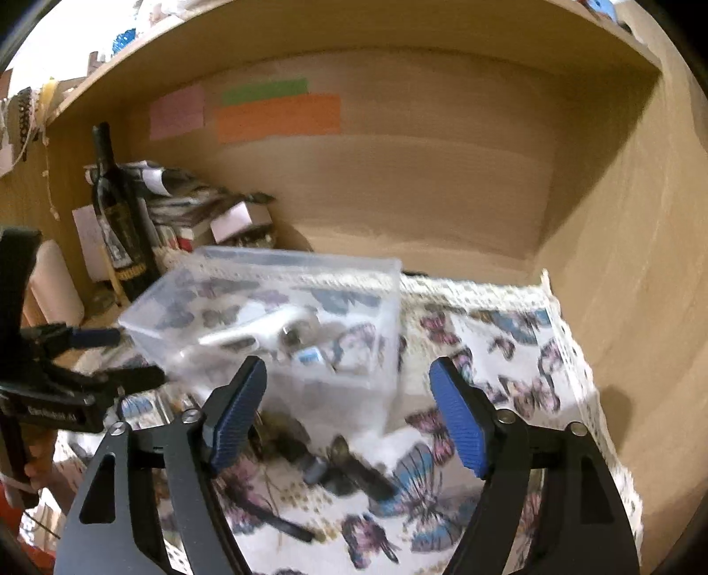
1. How far does the camera sit from point [417, 83] (centimeters)? Use a full sentence.
The depth of point [417, 83] is 27.3cm.
2. Estimate depth: the butterfly cloth at [500, 354]. Answer in centimeters. Use a full sentence.
Along the camera's viewing axis, the butterfly cloth at [500, 354] is 26.5cm out.
3. depth from camera for the blue label at [309, 356]
Answer in centimeters. Use a full sentence.
The camera sees the blue label at [309, 356] at a depth of 22.0cm.
4. Is distance camera to point [230, 313] smaller than 14cm? Reply YES or NO.
NO
